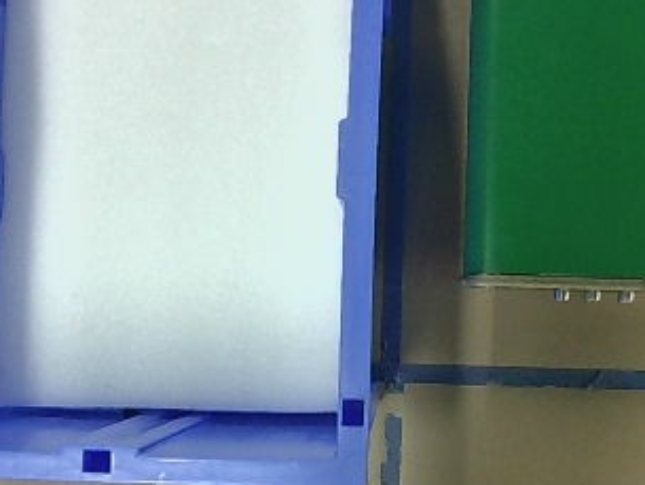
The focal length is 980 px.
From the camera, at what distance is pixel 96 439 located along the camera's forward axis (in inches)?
15.38

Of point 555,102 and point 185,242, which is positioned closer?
point 555,102

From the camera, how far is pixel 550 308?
49.2cm

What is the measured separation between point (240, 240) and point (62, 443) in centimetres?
14.0

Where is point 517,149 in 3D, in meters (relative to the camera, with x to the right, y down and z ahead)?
(0.085, -0.041, 0.428)

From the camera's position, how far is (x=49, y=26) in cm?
50.4

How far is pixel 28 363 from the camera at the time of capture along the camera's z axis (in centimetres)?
48.7

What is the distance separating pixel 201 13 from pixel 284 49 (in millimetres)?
44

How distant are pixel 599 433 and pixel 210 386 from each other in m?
0.198

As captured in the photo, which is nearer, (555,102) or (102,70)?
(555,102)

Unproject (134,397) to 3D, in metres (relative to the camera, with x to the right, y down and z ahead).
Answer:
(-0.092, 0.076, 0.482)

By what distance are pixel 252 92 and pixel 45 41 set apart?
10.5 cm

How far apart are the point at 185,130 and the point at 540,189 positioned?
0.585 ft

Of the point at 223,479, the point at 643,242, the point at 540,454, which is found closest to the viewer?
the point at 223,479

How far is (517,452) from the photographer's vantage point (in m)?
0.487

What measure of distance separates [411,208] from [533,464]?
14.5cm

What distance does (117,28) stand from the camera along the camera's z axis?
1.645 ft

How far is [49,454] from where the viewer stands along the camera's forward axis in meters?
0.375

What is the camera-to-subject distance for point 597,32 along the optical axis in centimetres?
43.0

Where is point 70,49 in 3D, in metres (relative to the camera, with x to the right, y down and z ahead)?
(-0.123, -0.093, 0.502)

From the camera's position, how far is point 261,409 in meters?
0.475

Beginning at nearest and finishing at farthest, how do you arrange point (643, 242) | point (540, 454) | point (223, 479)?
1. point (223, 479)
2. point (643, 242)
3. point (540, 454)
